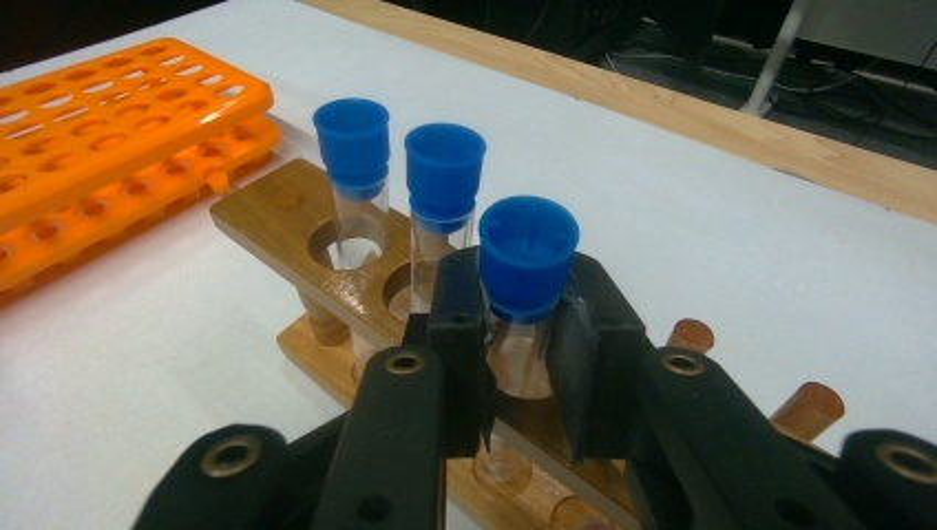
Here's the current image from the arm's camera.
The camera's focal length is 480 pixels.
Query: Quick check: width of the small blue cap located at (350, 120)?
Result: approx. 14mm
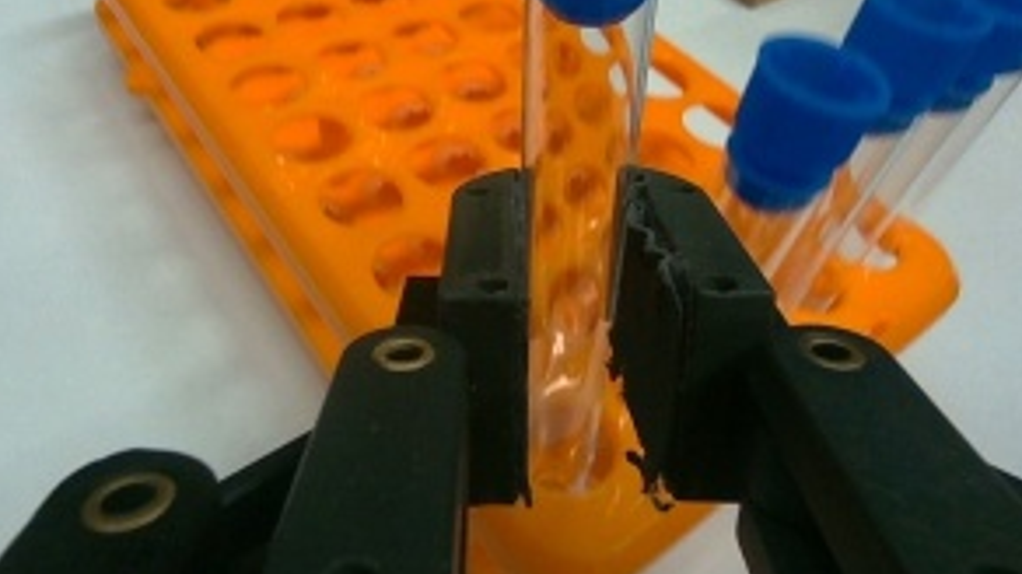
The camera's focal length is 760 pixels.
Query: Quick check: width of the blue cap located at (813, 103)?
Result: approx. 14mm
